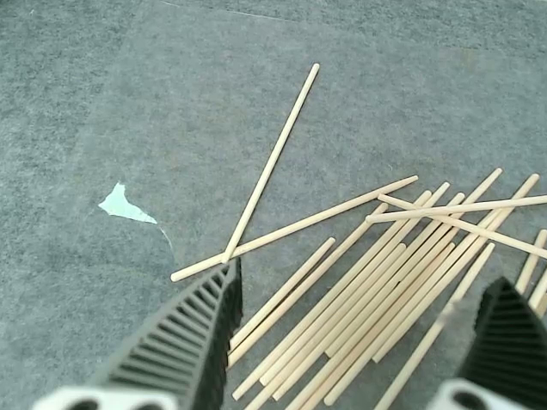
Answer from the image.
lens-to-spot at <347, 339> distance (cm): 23
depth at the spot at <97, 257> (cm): 22
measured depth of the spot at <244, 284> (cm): 23
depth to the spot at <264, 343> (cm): 22
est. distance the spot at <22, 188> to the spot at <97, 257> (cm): 6
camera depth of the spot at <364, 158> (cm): 26
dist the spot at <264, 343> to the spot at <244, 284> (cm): 3
